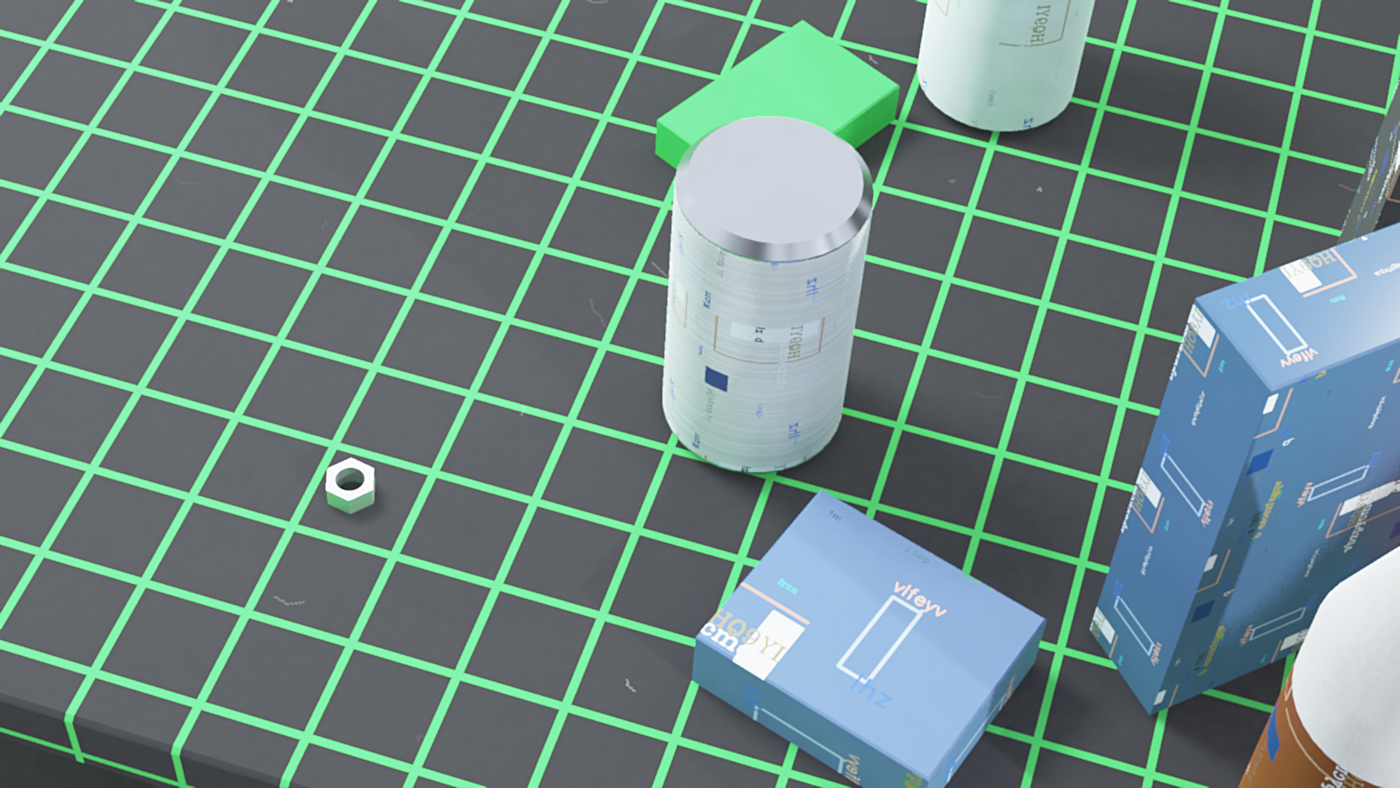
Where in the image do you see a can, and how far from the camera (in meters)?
(763, 291), 0.774 meters

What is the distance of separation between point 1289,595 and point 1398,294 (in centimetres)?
13.1

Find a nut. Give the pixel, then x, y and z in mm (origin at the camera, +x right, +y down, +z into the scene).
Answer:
(348, 475), at (-125, 29, 842)

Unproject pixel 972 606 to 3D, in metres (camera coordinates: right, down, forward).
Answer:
(0.091, 0.071, 0.790)

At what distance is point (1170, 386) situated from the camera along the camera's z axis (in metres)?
0.714

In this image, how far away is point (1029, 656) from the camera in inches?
31.30

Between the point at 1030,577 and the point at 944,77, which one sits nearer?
the point at 1030,577

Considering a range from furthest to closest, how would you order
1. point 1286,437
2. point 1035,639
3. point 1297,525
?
point 1035,639 > point 1297,525 > point 1286,437

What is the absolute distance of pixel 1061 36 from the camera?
0.930m

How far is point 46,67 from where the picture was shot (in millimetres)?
969

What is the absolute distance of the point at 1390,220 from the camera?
2.598 ft

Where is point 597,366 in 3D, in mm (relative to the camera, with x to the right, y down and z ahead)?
(-38, -10, 884)

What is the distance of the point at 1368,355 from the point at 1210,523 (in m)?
0.076

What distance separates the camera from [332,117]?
3.146 ft

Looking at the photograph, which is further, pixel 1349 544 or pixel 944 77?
pixel 944 77

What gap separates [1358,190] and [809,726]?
296 mm

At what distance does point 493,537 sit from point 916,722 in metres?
0.169

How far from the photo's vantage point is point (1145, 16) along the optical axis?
3.347 ft

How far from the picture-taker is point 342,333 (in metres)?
0.888
